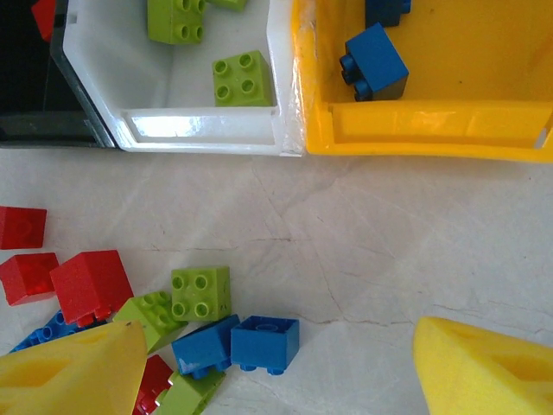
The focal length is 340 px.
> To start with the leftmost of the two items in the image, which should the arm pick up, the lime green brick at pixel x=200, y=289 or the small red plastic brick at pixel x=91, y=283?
the small red plastic brick
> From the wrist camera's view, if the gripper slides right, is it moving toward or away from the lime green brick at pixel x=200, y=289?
away from
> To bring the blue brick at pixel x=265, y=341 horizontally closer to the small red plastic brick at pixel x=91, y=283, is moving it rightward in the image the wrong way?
yes
